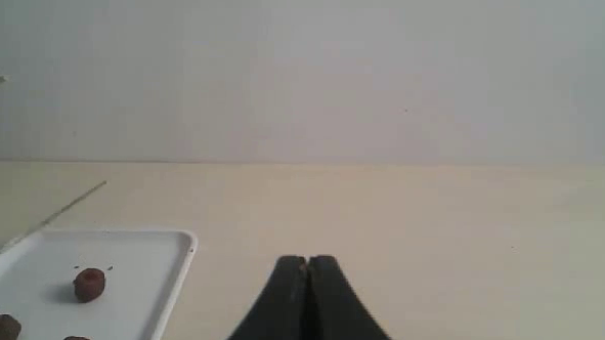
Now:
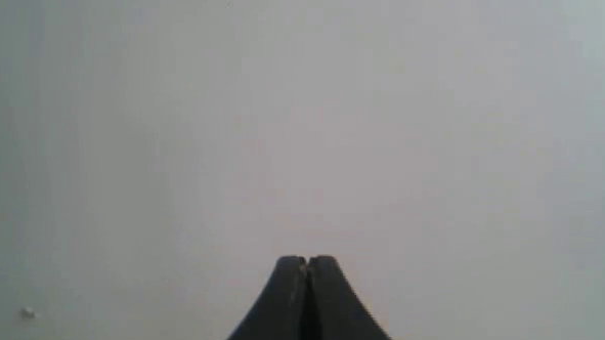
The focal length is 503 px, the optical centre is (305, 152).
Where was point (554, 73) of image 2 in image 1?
out of view
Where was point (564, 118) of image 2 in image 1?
out of view
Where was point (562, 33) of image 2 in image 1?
out of view
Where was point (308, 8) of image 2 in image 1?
out of view
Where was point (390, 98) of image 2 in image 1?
out of view
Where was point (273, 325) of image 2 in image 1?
on the gripper
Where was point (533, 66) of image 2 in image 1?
out of view
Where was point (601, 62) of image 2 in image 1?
out of view
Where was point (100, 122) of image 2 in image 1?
out of view
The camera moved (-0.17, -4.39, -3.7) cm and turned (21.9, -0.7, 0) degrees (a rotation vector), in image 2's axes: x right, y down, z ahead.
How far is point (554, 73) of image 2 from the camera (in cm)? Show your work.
Match in image 1: out of view, so can't triangulate
Depth ≈ 53.0 cm
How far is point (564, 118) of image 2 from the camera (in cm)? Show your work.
Match in image 1: out of view, so can't triangulate
Depth ≈ 53.8 cm
